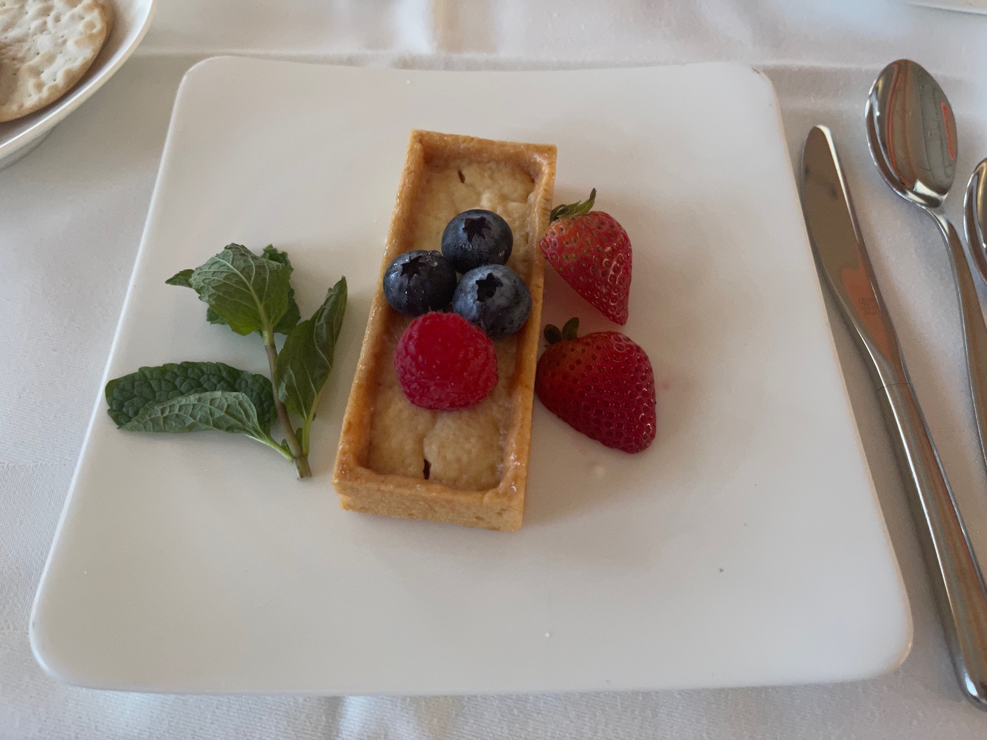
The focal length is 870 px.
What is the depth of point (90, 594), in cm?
21.0
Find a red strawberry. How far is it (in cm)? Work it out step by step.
Pixel: (591, 256)
Endpoints: (564, 205), (626, 323)
Apparent size = sqrt((626 - 564)**2 + (323 - 205)**2) = 133 px
Real size ~ 3.6 cm
Depth = focal length * real size / apparent size = 870 * 3.6 / 133 = 23.5 cm
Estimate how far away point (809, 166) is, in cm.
29.1
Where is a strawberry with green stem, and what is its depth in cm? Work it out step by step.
Pixel: (598, 386)
Endpoints: (545, 333), (653, 440)
Apparent size = sqrt((653 - 545)**2 + (440 - 333)**2) = 152 px
Real size ~ 4.0 cm
Depth = focal length * real size / apparent size = 870 * 4.0 / 152 = 22.9 cm
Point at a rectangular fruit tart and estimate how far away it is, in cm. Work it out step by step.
Pixel: (451, 337)
Endpoints: (422, 518), (483, 139)
Apparent size = sqrt((483 - 422)**2 + (518 - 139)**2) = 384 px
Real size ~ 9.7 cm
Depth = focal length * real size / apparent size = 870 * 9.7 / 384 = 22.0 cm
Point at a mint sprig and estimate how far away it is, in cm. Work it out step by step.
Pixel: (232, 388)
Endpoints: (127, 429), (345, 279)
Apparent size = sqrt((345 - 127)**2 + (429 - 279)**2) = 265 px
Real size ~ 7.0 cm
Depth = focal length * real size / apparent size = 870 * 7.0 / 265 = 23.0 cm
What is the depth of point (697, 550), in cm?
21.9
